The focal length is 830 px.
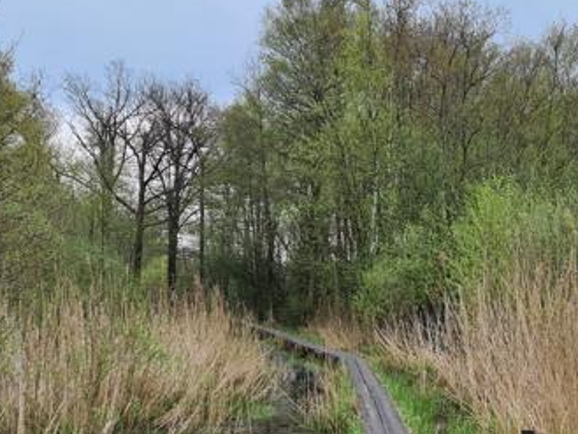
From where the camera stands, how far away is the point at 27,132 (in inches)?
329

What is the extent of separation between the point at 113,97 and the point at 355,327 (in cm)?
1667

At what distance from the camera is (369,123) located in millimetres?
17738

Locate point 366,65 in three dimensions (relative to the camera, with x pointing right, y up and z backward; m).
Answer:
(1.79, 3.39, -18.97)

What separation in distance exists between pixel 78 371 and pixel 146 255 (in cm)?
2351

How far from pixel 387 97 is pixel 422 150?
7.05ft

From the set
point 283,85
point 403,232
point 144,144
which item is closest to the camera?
point 403,232

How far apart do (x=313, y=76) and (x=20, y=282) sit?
47.9 ft

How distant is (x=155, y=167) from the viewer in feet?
93.9

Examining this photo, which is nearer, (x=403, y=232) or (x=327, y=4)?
(x=403, y=232)

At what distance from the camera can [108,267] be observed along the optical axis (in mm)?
9229

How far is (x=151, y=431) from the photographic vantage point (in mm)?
6970

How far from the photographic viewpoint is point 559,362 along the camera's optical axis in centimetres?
510

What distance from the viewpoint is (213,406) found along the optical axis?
25.7 feet

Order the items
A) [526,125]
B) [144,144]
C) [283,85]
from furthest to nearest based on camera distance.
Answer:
[144,144]
[283,85]
[526,125]

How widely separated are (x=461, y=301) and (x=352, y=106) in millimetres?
11223

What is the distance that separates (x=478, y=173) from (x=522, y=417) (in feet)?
36.2

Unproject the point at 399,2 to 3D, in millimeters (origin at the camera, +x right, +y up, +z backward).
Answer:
(2640, 5002, -19685)

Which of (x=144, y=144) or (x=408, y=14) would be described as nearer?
(x=408, y=14)

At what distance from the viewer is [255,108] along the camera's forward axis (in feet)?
82.0

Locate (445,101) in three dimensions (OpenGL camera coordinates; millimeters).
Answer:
(3395, 2504, -17836)

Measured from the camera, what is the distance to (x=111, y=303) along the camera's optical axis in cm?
781

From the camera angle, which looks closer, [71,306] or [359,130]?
[71,306]
